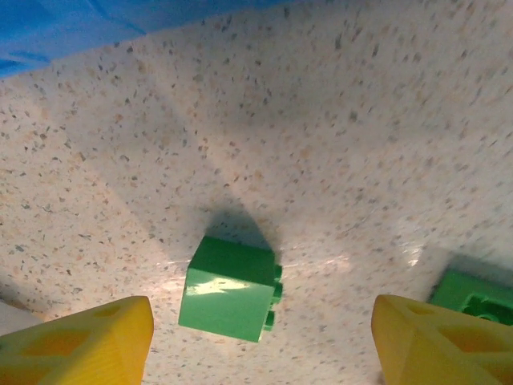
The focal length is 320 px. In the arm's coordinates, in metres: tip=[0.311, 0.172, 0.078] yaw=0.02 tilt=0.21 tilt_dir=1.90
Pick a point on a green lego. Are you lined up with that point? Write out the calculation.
Green lego: at (232, 289)
Where the gripper would land: (270, 228)
Gap right in the image ≈ -0.015 m
Gap up in the image ≈ -0.016 m
Image right, in the arm's axes = (cos(yaw), sin(yaw)) = (cos(0.02), sin(0.02)) = (1.000, 0.020)
Image up, in the arm's axes = (-sin(yaw), cos(yaw)) = (-0.020, 1.000)
Move = gap right × image right + gap up × image up = -0.015 × (1.000, 0.020) + (-0.016) × (-0.020, 1.000) = (-0.015, -0.016) m
Goal = tip + move = (0.311, 0.172) + (-0.015, -0.016) = (0.296, 0.156) m
Length of the move = √((-0.015)² + (-0.016)²) = 0.022 m
Lined up (within 0.02 m)? 0.022 ≥ 0.02, so no
